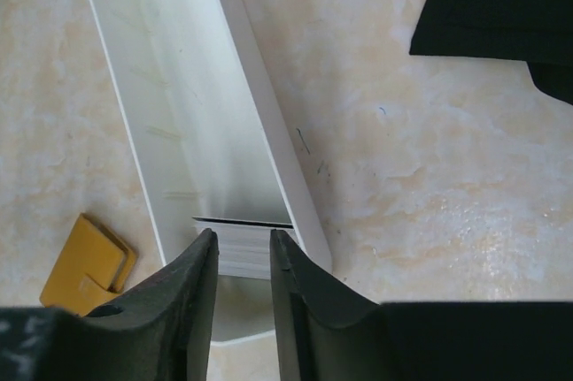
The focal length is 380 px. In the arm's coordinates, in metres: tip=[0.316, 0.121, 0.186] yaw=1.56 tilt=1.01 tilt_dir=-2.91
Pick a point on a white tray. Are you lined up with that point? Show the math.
White tray: pixel (217, 162)
Where the gripper would land if lowered straight down: (316, 228)
Gap right in the image ≈ -0.095 m
Gap up in the image ≈ 0.058 m
Image right, in the arm's axes = (cos(yaw), sin(yaw)) = (cos(1.56), sin(1.56)) = (0.011, 1.000)
Image up, in the arm's axes = (-sin(yaw), cos(yaw)) = (-1.000, 0.011)
Move = gap right × image right + gap up × image up = -0.095 × (0.011, 1.000) + 0.058 × (-1.000, 0.011) = (-0.059, -0.094) m
Target = tip + move = (0.316, 0.121) + (-0.059, -0.094) = (0.257, 0.027) m
Length of the move = √((-0.059)² + (-0.094)²) = 0.111 m
Lined up (within 0.02 m)? 0.111 ≥ 0.02, so no
